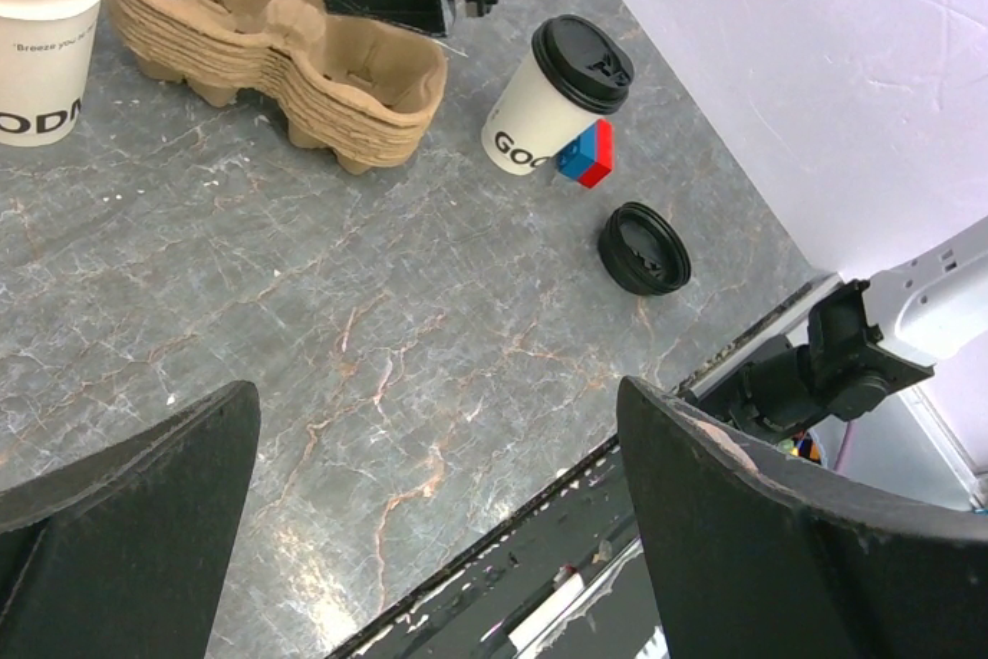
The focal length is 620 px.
[request] How much more forward travel do the fingers need to be level with the white paper cup seen at (x=566, y=88)?
[reply] approximately 34.7 centimeters
[request] If the gripper were to line up with the white paper cup seen at (x=566, y=88), would it shift left or right?
[reply] right
